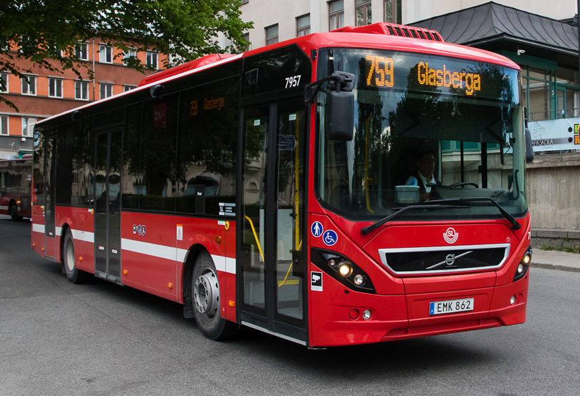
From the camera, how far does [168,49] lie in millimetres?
21540

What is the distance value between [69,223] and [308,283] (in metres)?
7.68

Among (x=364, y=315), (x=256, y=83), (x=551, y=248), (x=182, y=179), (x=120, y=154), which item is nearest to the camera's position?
(x=364, y=315)

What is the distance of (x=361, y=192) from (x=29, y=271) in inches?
412

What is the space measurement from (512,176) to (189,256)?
148 inches

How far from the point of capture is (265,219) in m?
6.44

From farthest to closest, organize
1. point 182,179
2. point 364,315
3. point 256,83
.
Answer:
point 182,179, point 256,83, point 364,315

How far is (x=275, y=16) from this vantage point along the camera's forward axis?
33.4 m

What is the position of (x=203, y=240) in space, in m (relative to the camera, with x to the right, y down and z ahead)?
(-0.97, 0.47, 7.56)

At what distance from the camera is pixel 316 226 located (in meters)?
5.73

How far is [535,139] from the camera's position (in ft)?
62.3

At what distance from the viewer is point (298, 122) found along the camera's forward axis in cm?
607

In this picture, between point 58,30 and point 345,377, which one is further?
point 58,30

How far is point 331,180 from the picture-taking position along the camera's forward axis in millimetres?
5688

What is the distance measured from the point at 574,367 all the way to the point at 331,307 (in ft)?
7.97

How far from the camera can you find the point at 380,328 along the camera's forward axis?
5638 millimetres

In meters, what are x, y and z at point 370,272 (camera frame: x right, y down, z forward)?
(0.67, 0.62, 5.61)

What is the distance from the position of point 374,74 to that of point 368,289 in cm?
185

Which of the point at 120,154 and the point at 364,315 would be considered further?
the point at 120,154

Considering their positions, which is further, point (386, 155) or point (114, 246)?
point (114, 246)

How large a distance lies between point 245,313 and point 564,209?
13795 millimetres

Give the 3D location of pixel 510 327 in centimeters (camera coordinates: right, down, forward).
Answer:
(260, 153, 801)

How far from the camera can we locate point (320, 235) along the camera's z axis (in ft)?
18.7
